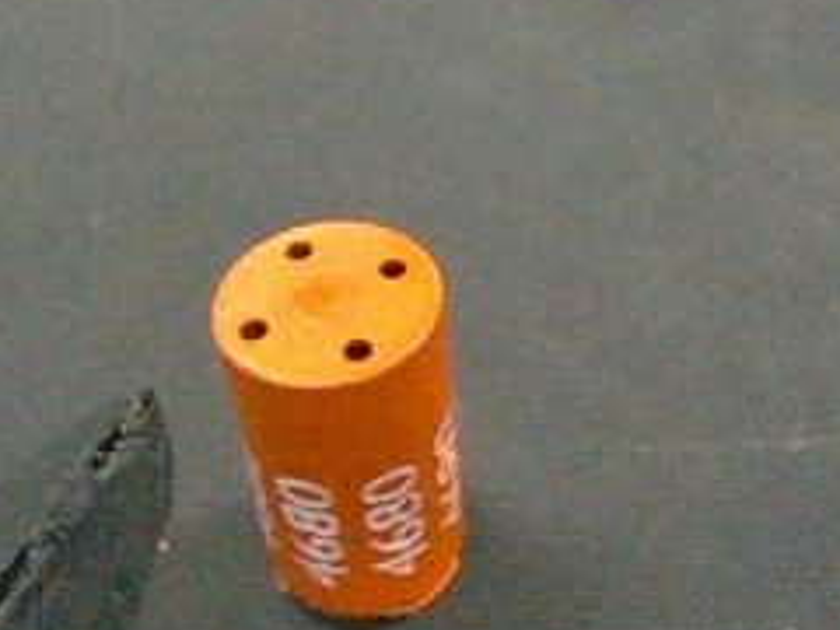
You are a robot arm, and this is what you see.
How wide is the orange cap, so I know how far to open the claw? Answer in a sentence.
=> It's about 4 cm across.
Give me the longest visible dimension of the orange cap. Answer in a sentence.
=> It measures roughly 9 cm.
